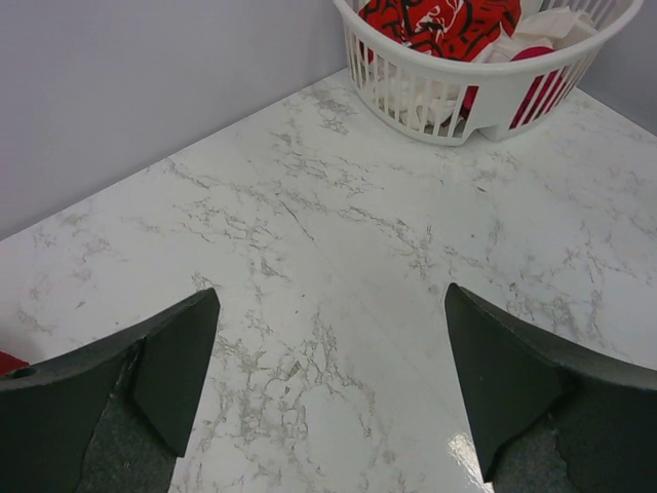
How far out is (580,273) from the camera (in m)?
0.493

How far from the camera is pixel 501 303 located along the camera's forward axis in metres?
0.480

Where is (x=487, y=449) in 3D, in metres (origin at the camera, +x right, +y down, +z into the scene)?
(0.043, 0.056, 0.112)

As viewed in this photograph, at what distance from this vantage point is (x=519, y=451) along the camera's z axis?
9.2 cm

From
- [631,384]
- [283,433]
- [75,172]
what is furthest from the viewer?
[75,172]

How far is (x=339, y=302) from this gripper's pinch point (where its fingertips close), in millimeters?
348

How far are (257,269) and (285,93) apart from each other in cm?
33.7

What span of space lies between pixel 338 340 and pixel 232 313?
135 mm

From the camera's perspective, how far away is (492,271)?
50.2 centimetres

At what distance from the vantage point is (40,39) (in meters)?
0.442

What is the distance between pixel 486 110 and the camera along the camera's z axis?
20.87 inches

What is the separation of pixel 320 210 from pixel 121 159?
31.4 centimetres

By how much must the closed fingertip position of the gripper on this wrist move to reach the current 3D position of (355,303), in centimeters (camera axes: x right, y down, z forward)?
(2.8, 4.9, 34.3)

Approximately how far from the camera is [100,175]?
1.966ft

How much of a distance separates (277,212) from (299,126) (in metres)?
0.170

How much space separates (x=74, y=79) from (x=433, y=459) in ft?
1.968

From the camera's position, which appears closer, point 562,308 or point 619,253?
point 562,308

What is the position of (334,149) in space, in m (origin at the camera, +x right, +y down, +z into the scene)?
(0.000, -0.153, 0.622)

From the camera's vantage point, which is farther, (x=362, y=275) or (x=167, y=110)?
(x=167, y=110)

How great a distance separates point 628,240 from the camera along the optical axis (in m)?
0.511

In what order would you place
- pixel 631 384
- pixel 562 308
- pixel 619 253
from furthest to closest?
pixel 619 253, pixel 562 308, pixel 631 384

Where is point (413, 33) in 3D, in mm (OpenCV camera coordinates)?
(108, -294, 546)

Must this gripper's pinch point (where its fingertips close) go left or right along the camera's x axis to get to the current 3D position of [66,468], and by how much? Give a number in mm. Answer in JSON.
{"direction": "left", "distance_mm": 44}

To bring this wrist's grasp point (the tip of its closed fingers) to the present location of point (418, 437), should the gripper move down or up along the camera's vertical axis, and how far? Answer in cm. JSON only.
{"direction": "down", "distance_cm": 17.6}

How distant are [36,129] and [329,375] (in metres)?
0.476

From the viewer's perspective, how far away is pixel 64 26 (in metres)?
0.446

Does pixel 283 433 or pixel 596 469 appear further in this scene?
pixel 283 433
